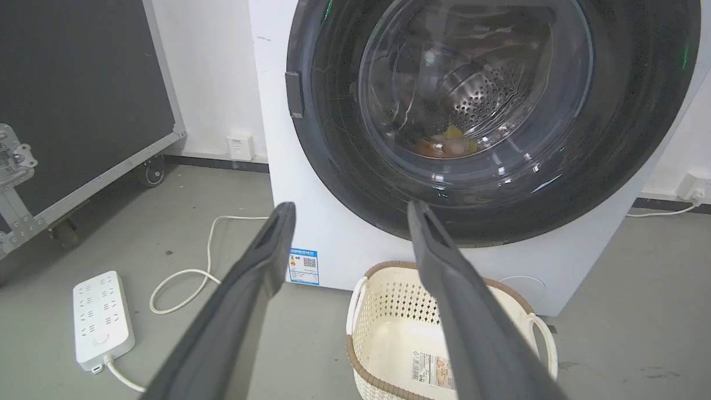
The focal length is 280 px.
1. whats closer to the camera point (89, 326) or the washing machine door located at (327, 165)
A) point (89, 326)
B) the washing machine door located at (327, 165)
B)
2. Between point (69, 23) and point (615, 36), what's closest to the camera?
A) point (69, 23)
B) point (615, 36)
B)
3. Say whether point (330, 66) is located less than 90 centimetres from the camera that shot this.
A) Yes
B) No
A)
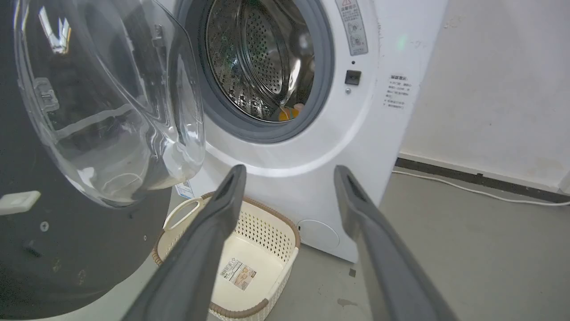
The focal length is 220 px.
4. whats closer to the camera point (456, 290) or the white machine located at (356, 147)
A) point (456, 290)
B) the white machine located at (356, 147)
B)
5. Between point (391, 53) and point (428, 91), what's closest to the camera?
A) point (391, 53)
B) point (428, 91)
A)
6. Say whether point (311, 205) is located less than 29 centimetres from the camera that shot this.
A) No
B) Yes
A)
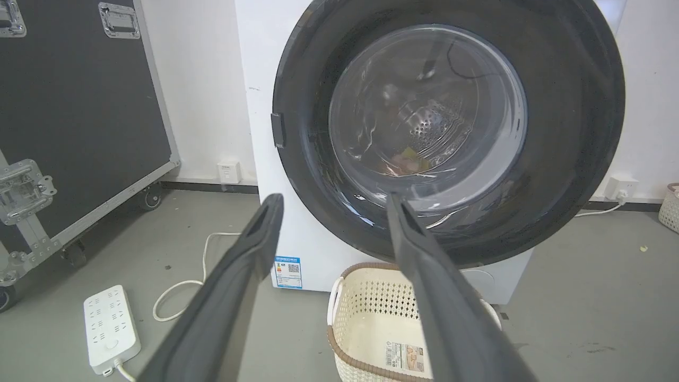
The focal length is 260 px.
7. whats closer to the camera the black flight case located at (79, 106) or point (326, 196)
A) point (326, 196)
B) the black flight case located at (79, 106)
A)
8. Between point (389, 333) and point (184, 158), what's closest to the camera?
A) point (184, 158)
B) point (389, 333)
B)
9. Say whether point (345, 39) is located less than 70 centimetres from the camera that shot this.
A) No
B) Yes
B)
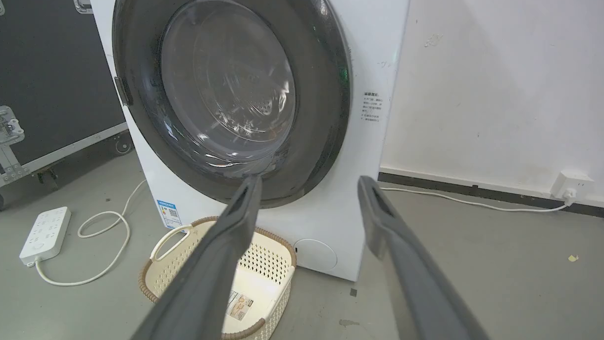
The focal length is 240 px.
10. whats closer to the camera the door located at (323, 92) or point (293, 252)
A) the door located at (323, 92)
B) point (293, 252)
A)
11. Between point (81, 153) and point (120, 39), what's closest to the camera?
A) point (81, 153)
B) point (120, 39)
B)
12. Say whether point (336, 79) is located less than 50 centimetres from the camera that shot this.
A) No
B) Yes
B)
